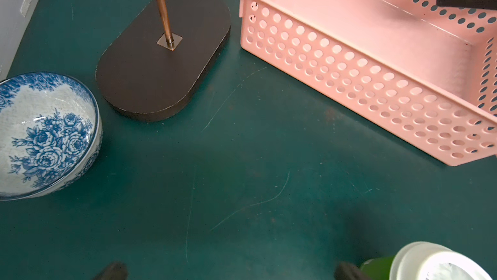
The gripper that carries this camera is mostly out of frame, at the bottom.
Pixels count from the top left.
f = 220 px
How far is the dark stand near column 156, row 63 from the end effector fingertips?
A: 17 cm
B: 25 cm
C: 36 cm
B
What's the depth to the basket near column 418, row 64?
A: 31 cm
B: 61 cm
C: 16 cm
A
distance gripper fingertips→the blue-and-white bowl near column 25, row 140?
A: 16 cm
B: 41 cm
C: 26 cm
C
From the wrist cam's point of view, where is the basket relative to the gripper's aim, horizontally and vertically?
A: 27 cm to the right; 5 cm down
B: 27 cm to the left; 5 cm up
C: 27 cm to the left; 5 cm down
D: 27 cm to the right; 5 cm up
D
